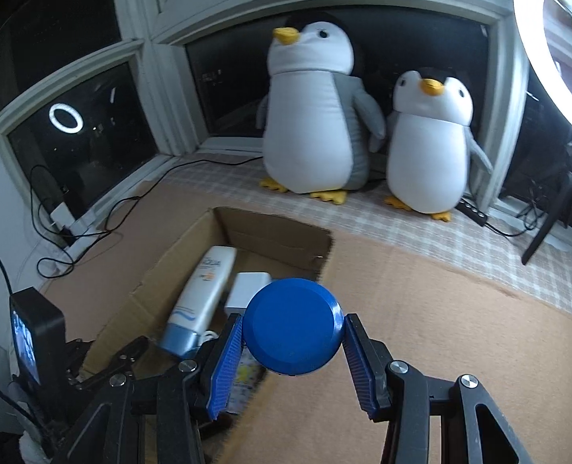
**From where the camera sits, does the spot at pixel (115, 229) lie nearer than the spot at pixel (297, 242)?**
No

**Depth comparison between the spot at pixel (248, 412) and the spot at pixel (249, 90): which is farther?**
spot at pixel (249, 90)

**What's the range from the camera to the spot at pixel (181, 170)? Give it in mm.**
564

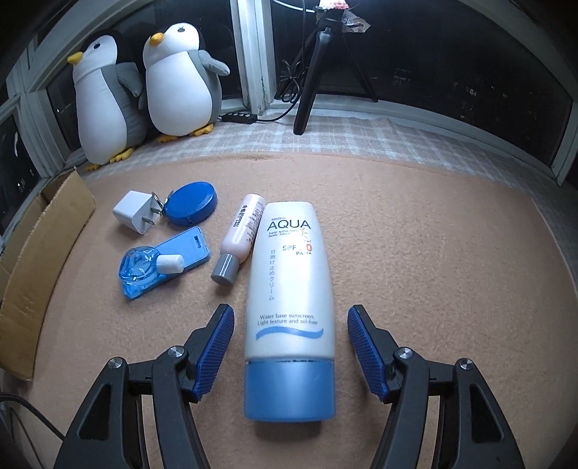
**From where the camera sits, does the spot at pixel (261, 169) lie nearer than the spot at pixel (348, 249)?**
No

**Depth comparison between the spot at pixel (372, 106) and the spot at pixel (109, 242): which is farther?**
spot at pixel (372, 106)

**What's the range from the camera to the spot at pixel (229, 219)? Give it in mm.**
182

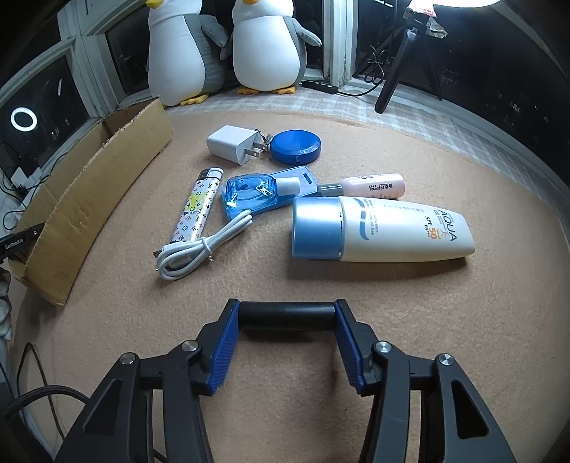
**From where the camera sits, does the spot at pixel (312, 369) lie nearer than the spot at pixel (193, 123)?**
Yes

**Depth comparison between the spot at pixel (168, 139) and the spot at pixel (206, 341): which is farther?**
spot at pixel (168, 139)

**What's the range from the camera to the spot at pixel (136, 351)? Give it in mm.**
115

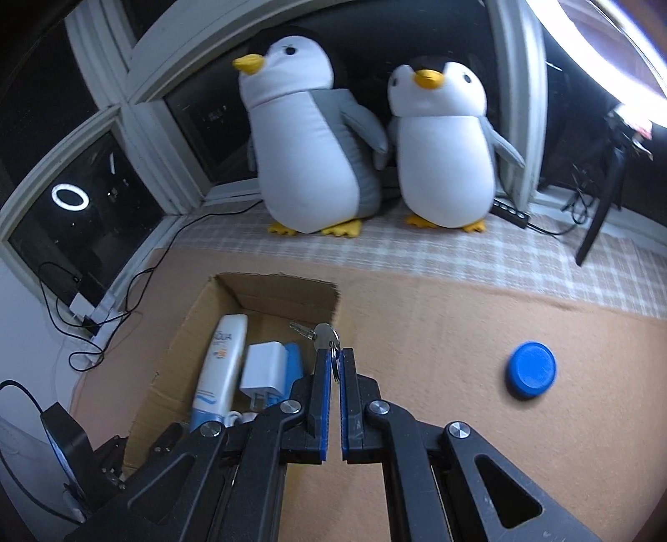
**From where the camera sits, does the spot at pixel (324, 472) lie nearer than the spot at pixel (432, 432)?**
No

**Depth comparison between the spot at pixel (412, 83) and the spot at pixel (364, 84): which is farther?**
spot at pixel (364, 84)

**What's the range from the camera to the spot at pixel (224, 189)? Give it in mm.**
555

